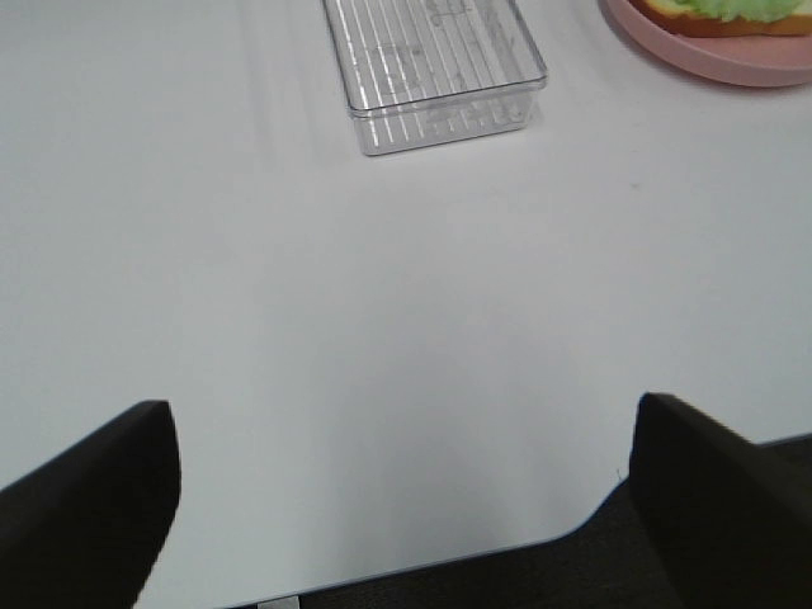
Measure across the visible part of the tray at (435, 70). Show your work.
Actual size: about 14.3 cm
Opposite edges: (343, 79), (534, 43)
Size in pixels = sqrt((534 - 343)^2 + (79 - 43)^2) = 194 px
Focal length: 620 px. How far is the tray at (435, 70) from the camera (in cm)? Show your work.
Distance from the camera = focal length * actual size / size in pixels = 620 * 14.3 / 194 = 45.7 cm
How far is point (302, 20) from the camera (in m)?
0.50
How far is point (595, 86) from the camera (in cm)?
46.7
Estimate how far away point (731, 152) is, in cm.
43.5
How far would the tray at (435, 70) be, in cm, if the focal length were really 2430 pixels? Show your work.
Distance from the camera = focal length * actual size / size in pixels = 2430 * 14.3 / 194 = 179.1 cm
